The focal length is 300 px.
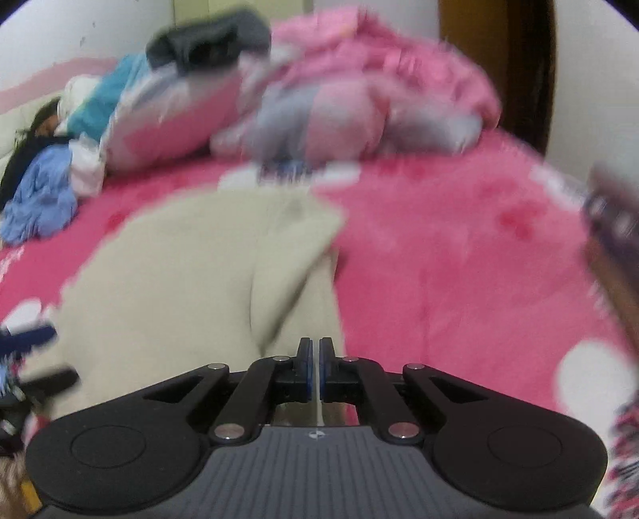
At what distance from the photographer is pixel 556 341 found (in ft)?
0.582

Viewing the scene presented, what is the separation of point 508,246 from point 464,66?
79.3cm

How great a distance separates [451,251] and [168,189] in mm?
490

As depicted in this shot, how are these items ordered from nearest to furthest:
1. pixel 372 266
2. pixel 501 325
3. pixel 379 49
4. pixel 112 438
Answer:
pixel 112 438, pixel 501 325, pixel 372 266, pixel 379 49

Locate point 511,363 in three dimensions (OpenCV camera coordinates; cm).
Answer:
(13.5, 6.3, 17.0)

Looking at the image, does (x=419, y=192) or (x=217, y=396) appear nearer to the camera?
(x=217, y=396)

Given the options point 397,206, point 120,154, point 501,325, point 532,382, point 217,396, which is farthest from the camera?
point 120,154

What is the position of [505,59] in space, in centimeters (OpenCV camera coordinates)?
(153.2, -176.0, 159.0)

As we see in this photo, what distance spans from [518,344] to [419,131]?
0.454 metres

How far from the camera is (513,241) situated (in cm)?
29.6

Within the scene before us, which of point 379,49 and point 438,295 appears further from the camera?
point 379,49

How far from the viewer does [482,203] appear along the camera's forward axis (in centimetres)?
37.9

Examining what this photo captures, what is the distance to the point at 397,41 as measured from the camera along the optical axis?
687 millimetres

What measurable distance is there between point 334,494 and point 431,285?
0.739 feet

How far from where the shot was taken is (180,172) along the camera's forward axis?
55.9 centimetres

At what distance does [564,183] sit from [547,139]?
4.882 feet

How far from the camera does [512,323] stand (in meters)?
0.199

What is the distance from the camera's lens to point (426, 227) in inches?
12.75

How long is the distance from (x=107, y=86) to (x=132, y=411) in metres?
0.904

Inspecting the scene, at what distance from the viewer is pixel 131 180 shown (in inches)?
22.98

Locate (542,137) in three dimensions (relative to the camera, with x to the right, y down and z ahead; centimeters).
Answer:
(151.9, -92.6, 142.7)

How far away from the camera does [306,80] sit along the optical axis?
1.750ft

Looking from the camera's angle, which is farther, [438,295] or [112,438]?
[438,295]
